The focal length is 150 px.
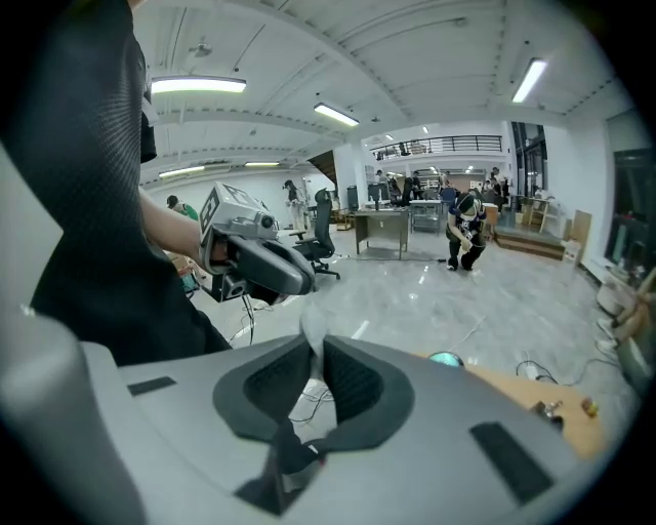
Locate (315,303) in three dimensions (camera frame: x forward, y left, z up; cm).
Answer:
(165.6, 7.6, -44.7)

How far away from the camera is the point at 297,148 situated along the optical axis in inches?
162.90

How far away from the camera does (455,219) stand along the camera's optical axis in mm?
1572

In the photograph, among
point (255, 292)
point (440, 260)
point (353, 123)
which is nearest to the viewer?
point (255, 292)

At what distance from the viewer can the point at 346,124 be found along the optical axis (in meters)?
3.02

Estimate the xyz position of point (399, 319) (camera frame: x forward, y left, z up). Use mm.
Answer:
(1257, -689, -513)

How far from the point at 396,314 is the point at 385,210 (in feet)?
4.93

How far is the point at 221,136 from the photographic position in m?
2.48

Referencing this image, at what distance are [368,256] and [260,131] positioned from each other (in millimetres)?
3617

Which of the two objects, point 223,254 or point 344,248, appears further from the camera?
point 344,248

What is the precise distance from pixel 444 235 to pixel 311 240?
333.9 cm

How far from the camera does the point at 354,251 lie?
2862 millimetres

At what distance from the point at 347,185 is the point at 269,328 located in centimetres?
468.8

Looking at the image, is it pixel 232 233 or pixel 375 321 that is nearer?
pixel 232 233

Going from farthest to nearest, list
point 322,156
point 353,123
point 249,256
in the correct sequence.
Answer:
point 322,156
point 353,123
point 249,256

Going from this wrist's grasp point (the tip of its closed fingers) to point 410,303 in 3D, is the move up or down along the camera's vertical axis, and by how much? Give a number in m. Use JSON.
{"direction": "down", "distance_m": 0.359}

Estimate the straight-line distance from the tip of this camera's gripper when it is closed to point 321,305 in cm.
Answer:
156.1

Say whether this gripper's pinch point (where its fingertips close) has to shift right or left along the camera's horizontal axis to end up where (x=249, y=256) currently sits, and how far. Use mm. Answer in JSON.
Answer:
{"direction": "left", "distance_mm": 65}

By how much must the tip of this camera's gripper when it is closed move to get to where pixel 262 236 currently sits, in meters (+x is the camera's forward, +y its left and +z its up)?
(0.088, 0.070, 0.087)

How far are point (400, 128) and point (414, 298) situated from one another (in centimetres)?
388.2

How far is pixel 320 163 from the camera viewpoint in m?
4.93

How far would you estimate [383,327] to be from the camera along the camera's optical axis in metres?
1.21

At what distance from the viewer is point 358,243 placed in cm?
271.6

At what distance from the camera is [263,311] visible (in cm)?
161.1

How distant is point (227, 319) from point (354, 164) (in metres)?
4.67

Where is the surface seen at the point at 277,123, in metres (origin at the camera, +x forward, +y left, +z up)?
(2.421, 0.893, 2.764)
